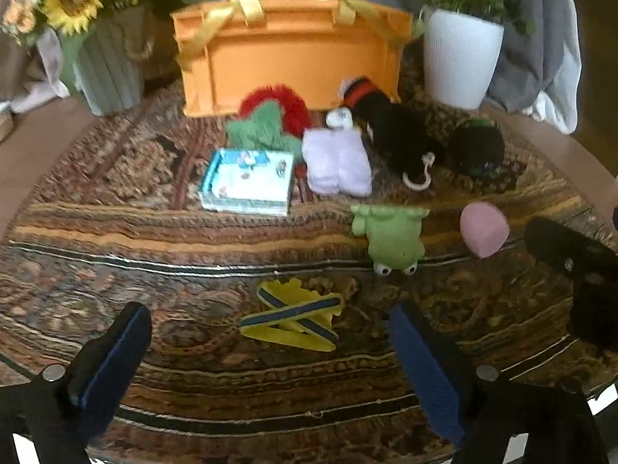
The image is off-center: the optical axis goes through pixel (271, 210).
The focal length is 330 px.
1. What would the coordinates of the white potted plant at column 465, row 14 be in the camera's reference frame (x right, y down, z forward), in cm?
(30.3, -31.1, 37.3)
